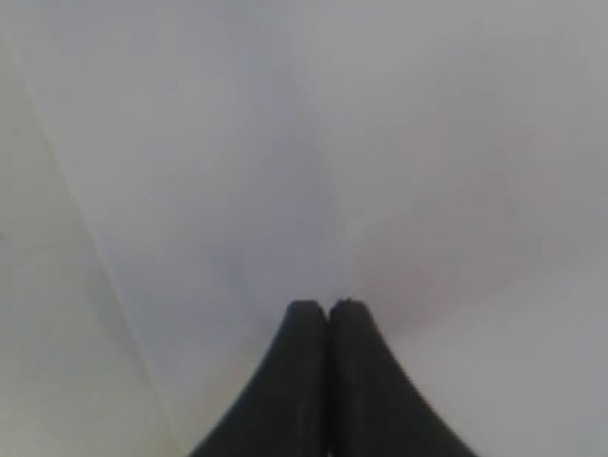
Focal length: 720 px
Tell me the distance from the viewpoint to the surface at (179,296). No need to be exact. Roughly 12 centimeters from the viewpoint.
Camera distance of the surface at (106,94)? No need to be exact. About 11 centimeters.
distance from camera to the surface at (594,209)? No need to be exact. 15 centimeters or so.
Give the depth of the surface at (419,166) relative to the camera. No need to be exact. It's roughly 13 centimeters from the lens.
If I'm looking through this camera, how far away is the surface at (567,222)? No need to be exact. Depth: 14 centimeters.
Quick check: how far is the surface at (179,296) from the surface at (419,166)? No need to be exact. approx 5 centimeters
